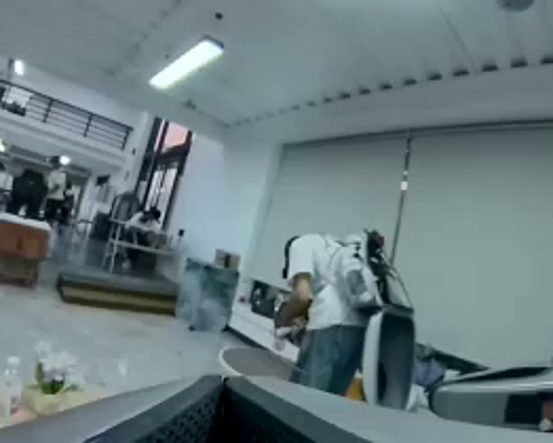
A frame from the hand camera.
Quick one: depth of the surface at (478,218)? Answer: From the viewpoint of this photo, the surface at (478,218) is 254.5 cm away.
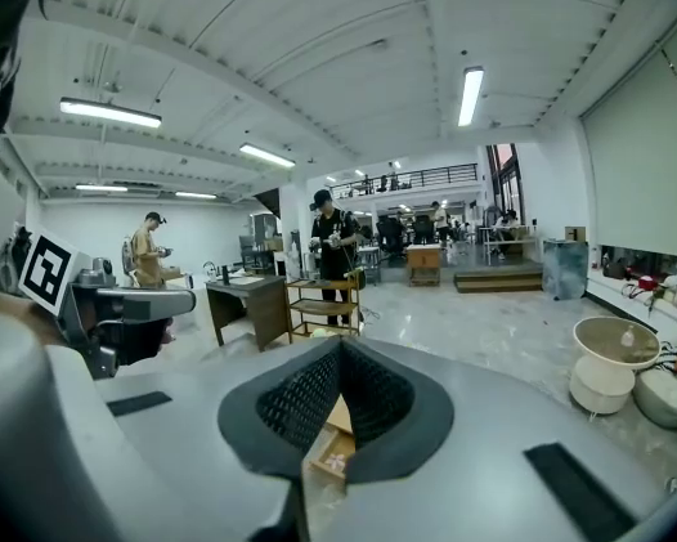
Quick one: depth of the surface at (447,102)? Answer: From the viewpoint of this photo, the surface at (447,102) is 179.3 cm away.
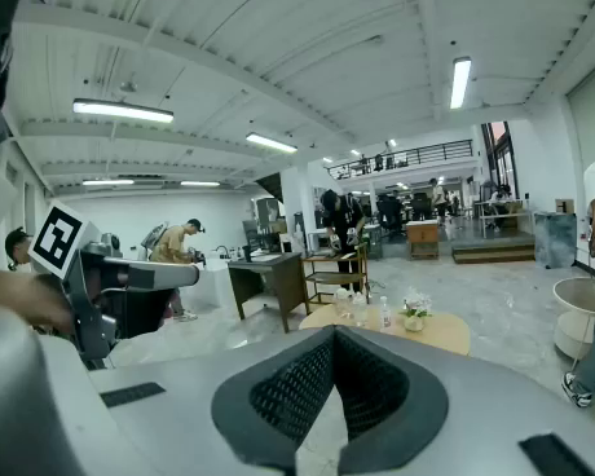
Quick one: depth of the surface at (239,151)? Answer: From the viewpoint of this photo, the surface at (239,151) is 400.5 cm away.
